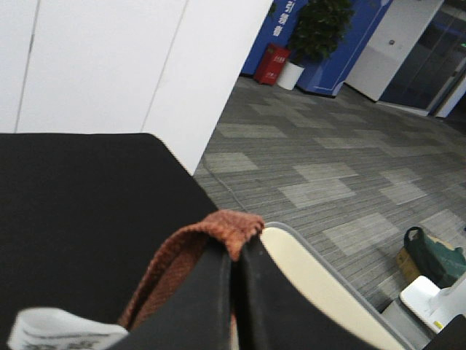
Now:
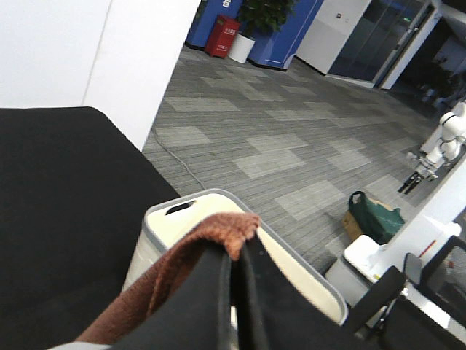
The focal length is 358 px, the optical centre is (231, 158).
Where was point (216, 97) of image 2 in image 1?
[264, 123]
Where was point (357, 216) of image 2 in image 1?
[414, 255]
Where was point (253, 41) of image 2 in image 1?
[302, 69]
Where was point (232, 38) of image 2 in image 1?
[281, 65]
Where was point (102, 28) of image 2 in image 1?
[164, 59]
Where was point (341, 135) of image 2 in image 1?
[393, 165]
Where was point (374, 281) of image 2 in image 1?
[436, 329]
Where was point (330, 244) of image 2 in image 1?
[384, 284]
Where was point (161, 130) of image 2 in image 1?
[209, 156]
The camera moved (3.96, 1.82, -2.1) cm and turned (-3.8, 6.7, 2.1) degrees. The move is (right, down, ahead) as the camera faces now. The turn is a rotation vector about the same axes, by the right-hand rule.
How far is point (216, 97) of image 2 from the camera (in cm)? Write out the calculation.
In image 1: (264, 123)
Lens distortion: small
Corrected for the turn = (264, 123) rotated by (3.8, -6.7, -2.1) degrees = (220, 99)
Shift in x = 220 − 216 = 4 px, too small to triangulate
Estimated depth ≈ 381.1 cm
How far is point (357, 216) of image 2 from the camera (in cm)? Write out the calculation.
In image 1: (414, 255)
Lens distortion: small
Corrected for the turn = (414, 255) rotated by (3.8, -6.7, -2.1) degrees = (364, 220)
Shift in x = 364 − 357 = 7 px, too small to triangulate
Estimated depth ≈ 270.8 cm
